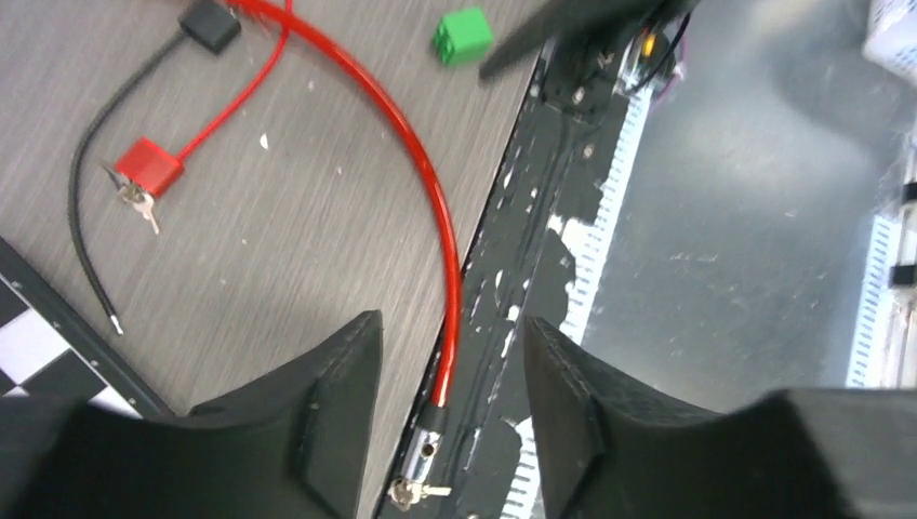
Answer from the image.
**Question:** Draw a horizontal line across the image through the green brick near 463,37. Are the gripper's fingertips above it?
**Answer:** no

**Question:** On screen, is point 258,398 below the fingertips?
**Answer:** yes

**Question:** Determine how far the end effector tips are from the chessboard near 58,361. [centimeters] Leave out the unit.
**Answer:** 30.9

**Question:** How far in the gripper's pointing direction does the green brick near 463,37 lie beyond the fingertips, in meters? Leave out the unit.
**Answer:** 0.324

